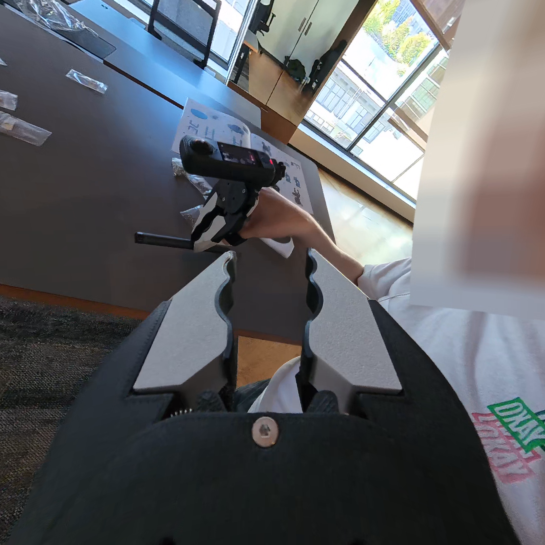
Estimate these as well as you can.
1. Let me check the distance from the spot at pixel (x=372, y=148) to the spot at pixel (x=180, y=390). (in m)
4.747
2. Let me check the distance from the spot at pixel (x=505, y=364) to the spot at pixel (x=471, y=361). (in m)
0.026
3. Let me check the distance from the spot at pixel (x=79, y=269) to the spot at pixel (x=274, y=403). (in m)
0.337
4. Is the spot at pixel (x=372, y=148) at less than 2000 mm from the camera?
No.
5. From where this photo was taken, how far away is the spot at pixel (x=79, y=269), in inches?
11.7
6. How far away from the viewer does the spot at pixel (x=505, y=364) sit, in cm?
22.6
